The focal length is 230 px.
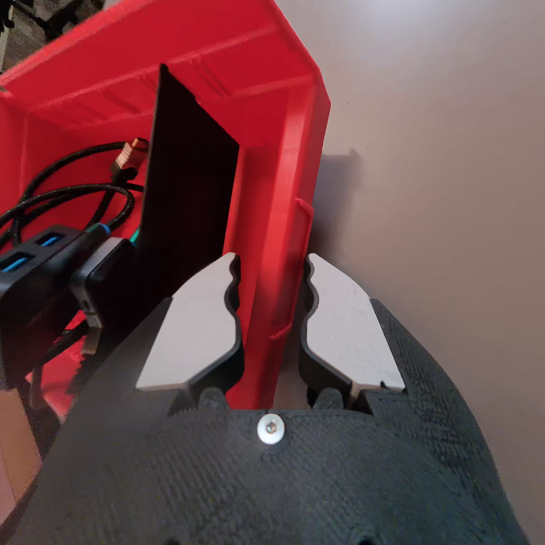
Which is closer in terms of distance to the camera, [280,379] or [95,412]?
[95,412]

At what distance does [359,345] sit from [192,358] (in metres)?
0.052

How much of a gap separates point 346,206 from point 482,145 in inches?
2.96

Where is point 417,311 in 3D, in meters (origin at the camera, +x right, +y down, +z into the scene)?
(0.088, 0.023, 0.138)

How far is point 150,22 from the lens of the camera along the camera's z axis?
10.5cm

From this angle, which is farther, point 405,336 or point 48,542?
point 405,336

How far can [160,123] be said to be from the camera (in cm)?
12.7

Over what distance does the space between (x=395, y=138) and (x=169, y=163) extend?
0.141 metres

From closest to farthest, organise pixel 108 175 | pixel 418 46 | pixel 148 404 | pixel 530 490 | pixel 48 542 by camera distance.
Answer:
1. pixel 48 542
2. pixel 148 404
3. pixel 530 490
4. pixel 418 46
5. pixel 108 175

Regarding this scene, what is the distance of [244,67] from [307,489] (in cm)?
16.3

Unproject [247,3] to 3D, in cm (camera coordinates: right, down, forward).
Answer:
(-1.0, -10.4, 8.9)

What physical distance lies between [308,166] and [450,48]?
0.356 feet

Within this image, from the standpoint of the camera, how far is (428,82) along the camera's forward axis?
136 millimetres

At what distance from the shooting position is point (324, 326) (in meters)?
0.080

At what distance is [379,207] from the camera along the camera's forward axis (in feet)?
0.488

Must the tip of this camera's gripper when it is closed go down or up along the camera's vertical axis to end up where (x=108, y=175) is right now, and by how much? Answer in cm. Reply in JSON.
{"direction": "up", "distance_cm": 10.9}

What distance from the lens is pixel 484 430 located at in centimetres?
12.3

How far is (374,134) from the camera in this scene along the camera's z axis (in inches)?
5.91

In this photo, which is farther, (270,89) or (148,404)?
(270,89)

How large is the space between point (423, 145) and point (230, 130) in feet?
0.424

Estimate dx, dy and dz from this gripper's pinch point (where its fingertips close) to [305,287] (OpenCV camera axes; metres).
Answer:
(0.025, 0.021, 0.028)

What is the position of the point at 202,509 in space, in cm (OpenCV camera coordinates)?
(-1.2, 4.1, 3.9)

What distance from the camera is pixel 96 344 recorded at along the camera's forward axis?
130 mm

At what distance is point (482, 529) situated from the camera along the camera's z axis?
38 millimetres

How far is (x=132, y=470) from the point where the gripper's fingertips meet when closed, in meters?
0.114

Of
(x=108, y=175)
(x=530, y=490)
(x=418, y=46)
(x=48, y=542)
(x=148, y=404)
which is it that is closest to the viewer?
(x=48, y=542)

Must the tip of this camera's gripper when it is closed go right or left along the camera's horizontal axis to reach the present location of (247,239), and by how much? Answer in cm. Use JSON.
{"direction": "left", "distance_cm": 2.0}
